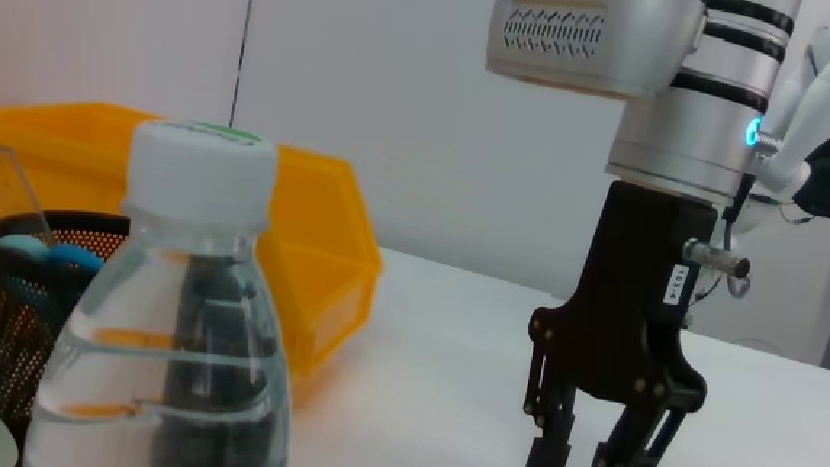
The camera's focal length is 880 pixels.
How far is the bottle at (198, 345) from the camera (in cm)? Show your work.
Physical size: about 5.0 cm
Edge pixels: (60, 337), (281, 351)
Size in the image = sqrt((281 - 60)^2 + (351 - 337)^2) = 221 px
Distance = focal length * physical size / size in the image = 880 * 5.0 / 221 = 19.9 cm
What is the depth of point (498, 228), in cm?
83.7
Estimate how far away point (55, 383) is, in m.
0.197
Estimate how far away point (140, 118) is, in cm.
55.4
